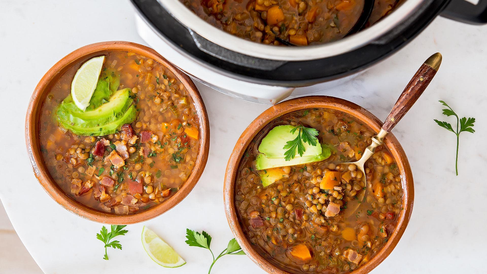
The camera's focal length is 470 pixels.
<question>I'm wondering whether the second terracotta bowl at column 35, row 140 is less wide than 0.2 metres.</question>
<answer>Yes</answer>
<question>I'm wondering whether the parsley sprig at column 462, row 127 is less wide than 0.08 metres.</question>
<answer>Yes</answer>
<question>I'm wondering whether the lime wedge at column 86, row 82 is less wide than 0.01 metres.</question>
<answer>No</answer>
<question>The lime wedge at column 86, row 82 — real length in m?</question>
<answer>Best guess, 0.046 metres.</answer>
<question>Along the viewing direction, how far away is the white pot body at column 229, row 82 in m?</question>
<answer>I'd estimate 0.329 metres.</answer>
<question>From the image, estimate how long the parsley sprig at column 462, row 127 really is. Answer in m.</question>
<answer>It comes to about 0.067 metres.</answer>
